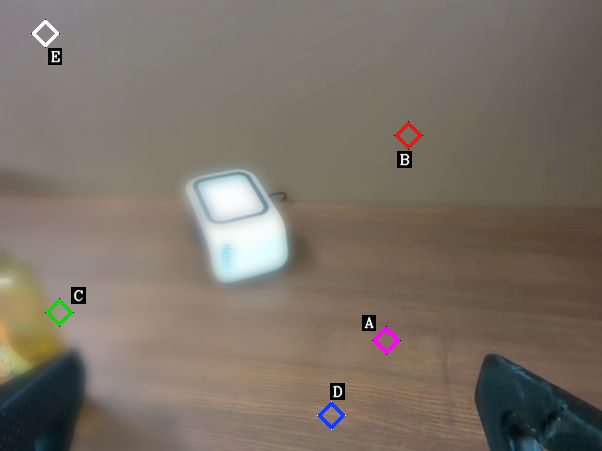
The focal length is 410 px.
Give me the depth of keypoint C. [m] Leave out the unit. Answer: 0.407
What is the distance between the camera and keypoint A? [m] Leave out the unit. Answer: 0.365
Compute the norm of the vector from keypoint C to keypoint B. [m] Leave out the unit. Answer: 0.481
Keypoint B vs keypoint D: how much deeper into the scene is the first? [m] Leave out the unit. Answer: 0.275
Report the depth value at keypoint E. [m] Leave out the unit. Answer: 0.561
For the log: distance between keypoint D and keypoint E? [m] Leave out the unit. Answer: 0.627
